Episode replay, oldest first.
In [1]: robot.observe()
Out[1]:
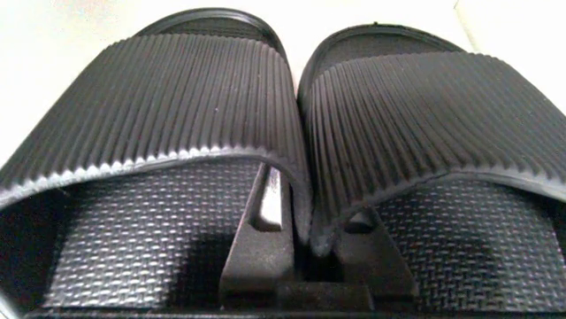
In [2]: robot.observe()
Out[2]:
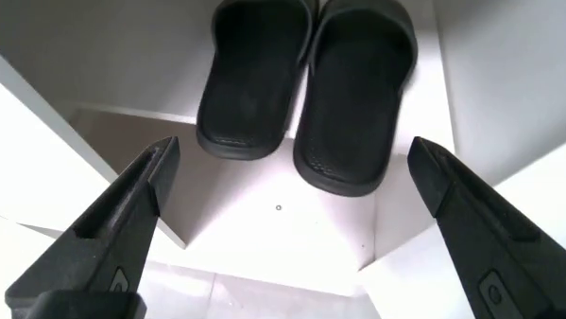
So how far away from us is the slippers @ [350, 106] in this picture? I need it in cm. 22 centimetres
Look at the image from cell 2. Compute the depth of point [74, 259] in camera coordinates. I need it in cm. 7 centimetres
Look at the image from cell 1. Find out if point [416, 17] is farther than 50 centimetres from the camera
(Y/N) N
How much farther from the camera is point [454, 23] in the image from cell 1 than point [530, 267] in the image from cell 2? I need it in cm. 15 centimetres
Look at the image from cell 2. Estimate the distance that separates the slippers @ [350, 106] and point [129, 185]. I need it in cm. 16 centimetres
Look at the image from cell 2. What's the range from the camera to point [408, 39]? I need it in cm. 22 centimetres
